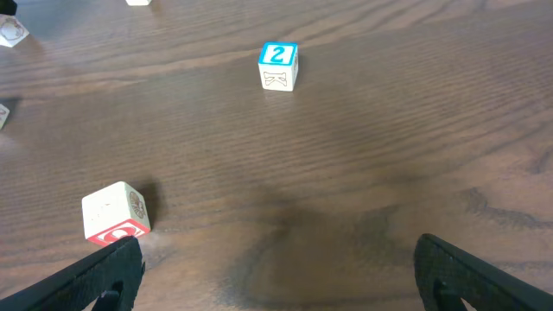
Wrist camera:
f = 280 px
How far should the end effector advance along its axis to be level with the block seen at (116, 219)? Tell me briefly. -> Close to 7.2 cm.
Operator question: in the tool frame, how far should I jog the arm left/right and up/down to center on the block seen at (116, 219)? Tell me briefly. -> It's 10.1 cm to the left and 4.1 cm down.
